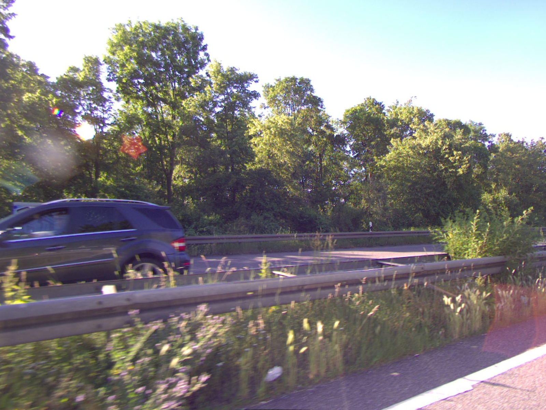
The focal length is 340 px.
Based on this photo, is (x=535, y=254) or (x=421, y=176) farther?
(x=421, y=176)

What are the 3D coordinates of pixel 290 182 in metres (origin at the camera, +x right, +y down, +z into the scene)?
(1.59, -1.94, 30.29)

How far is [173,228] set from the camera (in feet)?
20.9

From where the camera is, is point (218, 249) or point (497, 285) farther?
point (218, 249)

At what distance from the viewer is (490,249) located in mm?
5998

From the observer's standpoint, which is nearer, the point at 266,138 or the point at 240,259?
the point at 240,259

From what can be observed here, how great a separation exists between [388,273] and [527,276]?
3.44 m

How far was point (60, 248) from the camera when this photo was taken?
5398 millimetres

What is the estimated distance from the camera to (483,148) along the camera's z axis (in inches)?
1969

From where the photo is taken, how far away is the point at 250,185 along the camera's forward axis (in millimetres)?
20890

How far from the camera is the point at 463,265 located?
5.62 m

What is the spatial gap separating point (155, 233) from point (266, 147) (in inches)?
1004

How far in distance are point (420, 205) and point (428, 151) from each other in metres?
4.48

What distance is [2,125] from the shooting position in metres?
13.3

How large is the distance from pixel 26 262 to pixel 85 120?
21698mm

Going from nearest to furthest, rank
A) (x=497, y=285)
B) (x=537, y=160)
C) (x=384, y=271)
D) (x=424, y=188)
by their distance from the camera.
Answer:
(x=384, y=271), (x=497, y=285), (x=424, y=188), (x=537, y=160)

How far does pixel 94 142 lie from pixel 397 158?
2444 centimetres

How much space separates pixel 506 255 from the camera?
5975 millimetres

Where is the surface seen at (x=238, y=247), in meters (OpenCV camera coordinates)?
(-0.73, 0.87, 7.17)

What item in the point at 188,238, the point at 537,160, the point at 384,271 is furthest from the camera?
the point at 537,160

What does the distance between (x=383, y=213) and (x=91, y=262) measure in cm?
2519

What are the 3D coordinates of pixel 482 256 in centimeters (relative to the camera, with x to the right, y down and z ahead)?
(363, 86, 578)

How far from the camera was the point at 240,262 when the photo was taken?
23.2 feet
